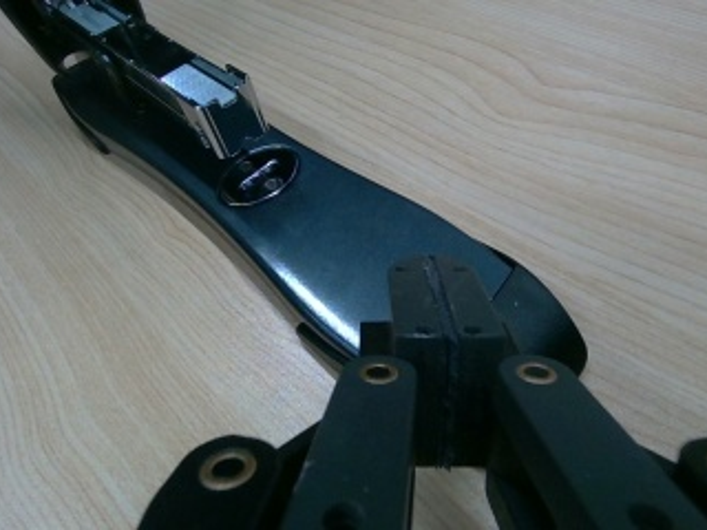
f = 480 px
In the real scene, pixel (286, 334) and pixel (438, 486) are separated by 6.1 cm, point to point.
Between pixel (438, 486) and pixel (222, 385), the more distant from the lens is pixel (222, 385).
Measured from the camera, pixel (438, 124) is 18.1 cm away.
